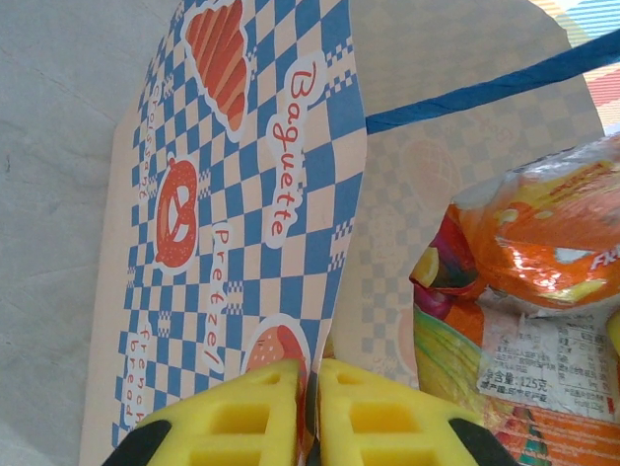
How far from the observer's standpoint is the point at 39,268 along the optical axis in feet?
0.916

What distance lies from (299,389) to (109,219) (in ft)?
0.828

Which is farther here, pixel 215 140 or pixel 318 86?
pixel 215 140

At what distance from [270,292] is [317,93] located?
0.057 m

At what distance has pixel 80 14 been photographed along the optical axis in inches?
12.64

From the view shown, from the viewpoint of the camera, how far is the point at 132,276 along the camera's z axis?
0.215 metres

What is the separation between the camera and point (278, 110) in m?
0.117

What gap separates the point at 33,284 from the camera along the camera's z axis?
0.275 meters

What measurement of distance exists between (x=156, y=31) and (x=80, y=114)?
11.1 cm

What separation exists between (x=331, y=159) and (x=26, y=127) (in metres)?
0.298

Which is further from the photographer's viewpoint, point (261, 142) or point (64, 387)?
point (64, 387)

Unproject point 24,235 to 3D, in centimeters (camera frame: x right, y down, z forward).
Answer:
(-20.9, 0.2, 27.7)

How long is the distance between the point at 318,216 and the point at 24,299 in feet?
0.898

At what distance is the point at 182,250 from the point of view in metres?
0.165

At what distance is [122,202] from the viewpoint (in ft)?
0.834

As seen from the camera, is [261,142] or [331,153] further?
[261,142]

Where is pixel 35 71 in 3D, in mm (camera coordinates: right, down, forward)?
(-214, -126, 297)

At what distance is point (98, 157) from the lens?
1.026 ft

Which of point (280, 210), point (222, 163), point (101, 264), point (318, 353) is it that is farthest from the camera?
point (101, 264)

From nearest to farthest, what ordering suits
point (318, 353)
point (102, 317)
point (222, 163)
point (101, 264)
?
1. point (318, 353)
2. point (222, 163)
3. point (102, 317)
4. point (101, 264)

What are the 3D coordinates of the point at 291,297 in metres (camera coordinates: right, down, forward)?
(-0.005, 0.018, 0.106)

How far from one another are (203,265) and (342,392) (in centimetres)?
9.3

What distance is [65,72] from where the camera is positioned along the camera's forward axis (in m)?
0.309
